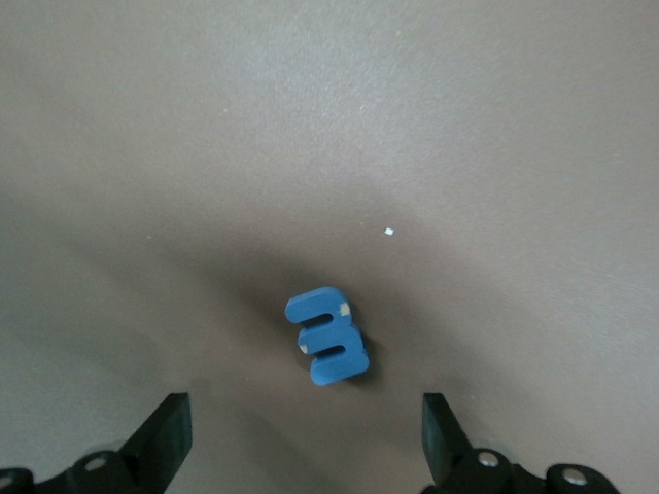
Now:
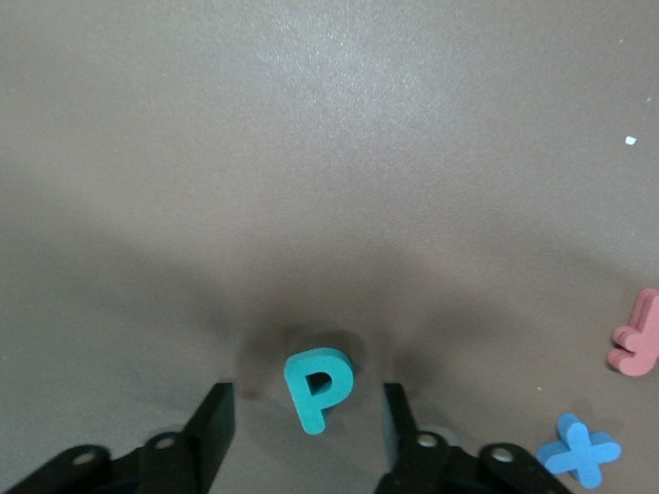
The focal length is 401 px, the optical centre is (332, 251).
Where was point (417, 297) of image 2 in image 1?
out of view
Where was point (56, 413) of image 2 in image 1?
out of view
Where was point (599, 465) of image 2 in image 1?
out of view
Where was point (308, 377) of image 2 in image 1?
out of view
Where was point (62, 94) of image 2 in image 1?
[2, 370]
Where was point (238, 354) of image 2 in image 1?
out of view
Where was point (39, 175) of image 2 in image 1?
out of view
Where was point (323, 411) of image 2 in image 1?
out of view
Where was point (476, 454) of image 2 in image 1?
on the gripper
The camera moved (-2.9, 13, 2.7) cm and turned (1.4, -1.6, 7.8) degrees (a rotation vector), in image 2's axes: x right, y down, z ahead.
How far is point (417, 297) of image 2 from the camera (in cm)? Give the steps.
In image 1: out of view, so can't triangulate
Depth by eye ≈ 15.5 cm
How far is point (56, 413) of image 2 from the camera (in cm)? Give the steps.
In image 1: out of view, so can't triangulate
Depth by eye ≈ 16.3 cm
